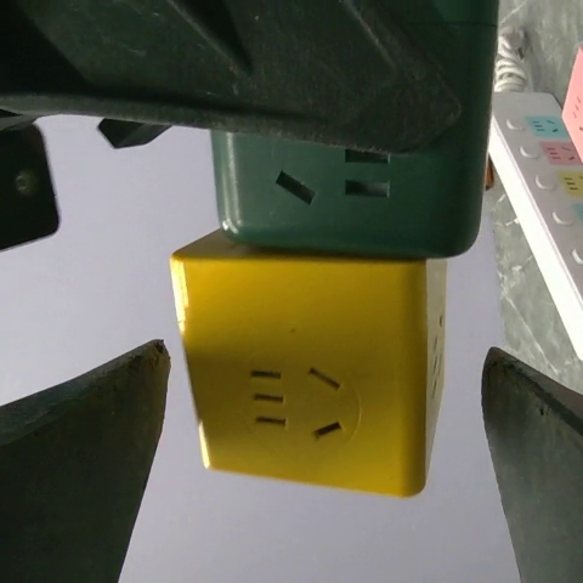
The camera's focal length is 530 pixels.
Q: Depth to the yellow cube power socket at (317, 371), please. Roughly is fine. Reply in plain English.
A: Estimated at 0.12 m.
